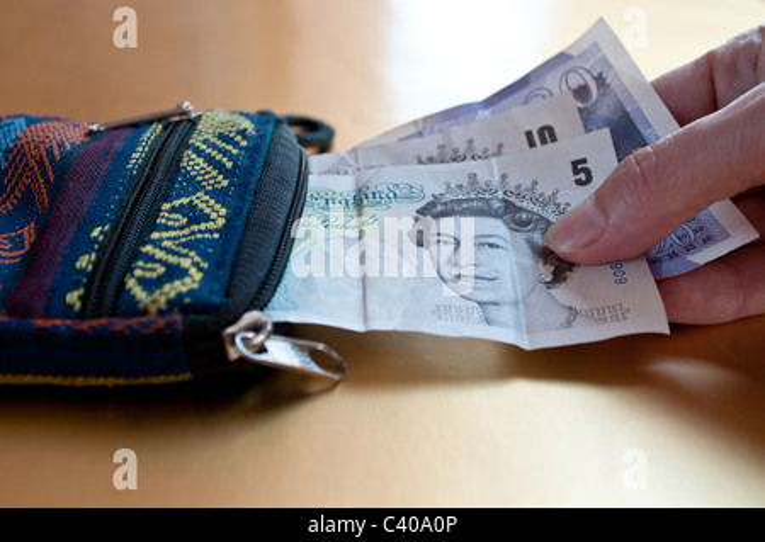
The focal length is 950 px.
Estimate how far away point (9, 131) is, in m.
0.23
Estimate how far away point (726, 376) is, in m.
0.21
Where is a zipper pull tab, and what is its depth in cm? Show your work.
Location: (277, 349)
Edge pixels: (223, 330), (344, 371)
Apparent span = √((344 - 223)² + (371 - 330)²) = 128 px
Physical span ≈ 2.6 cm
Distance = focal length · physical span / apparent span = 950 · 2.6 / 128 = 19.3 cm
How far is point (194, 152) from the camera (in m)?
0.22
